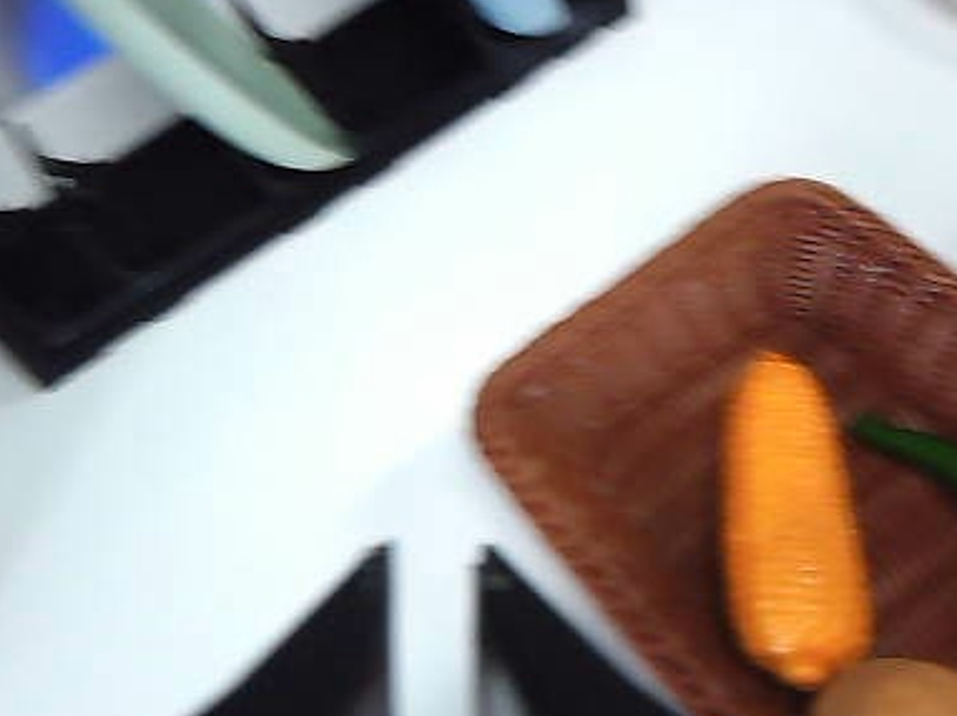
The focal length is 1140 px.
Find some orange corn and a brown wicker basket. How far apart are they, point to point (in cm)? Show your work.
Orange corn: at (792, 533), depth ≈ 42.4 cm
Brown wicker basket: at (596, 425), depth ≈ 50.6 cm
Gap in the image plane ≈ 7.0 cm
Depth gap = 50.6 − 42.4 = 8.2 cm
Total distance = √(gap in the image plane² + depth gap²) = √(7.0² + 8.2²) = 10.8 cm
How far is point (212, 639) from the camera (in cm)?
51.5
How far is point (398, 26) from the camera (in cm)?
67.8
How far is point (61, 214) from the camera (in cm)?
66.0
